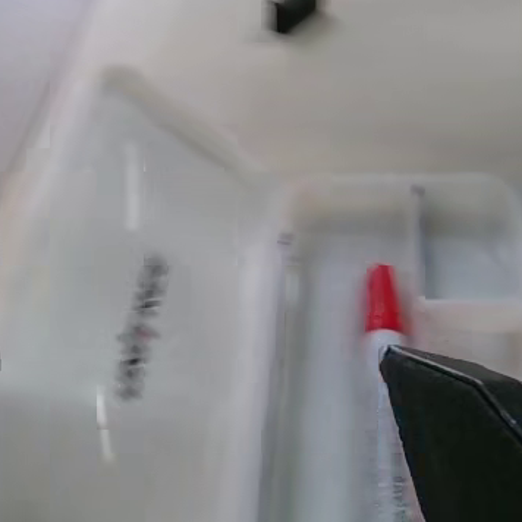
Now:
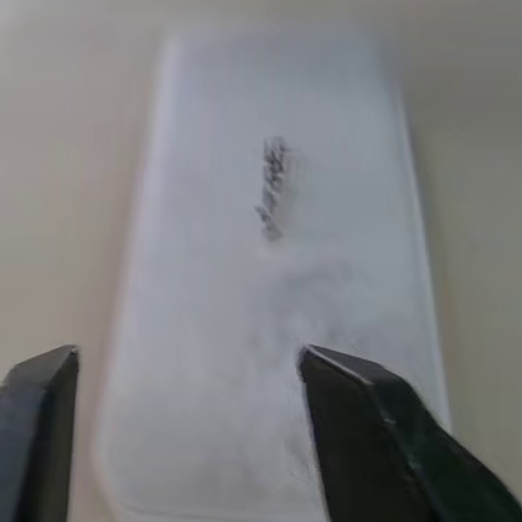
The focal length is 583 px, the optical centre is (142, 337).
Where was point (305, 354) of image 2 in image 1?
on the gripper
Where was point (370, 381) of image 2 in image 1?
on the gripper
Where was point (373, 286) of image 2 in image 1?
out of view
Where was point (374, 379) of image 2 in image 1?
on the gripper
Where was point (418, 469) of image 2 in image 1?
on the gripper
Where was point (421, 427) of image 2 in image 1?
on the gripper
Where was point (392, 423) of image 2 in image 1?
on the gripper
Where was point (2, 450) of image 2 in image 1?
on the gripper
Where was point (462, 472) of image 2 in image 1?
on the gripper
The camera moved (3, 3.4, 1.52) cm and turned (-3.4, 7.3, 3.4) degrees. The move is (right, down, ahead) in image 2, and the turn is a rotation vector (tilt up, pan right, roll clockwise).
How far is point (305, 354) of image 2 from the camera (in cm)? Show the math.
In image 1: it moves with the camera, so can't triangulate
Estimated depth: about 10.3 cm
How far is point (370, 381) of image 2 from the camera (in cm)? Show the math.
In image 1: it moves with the camera, so can't triangulate
Estimated depth: about 7.7 cm
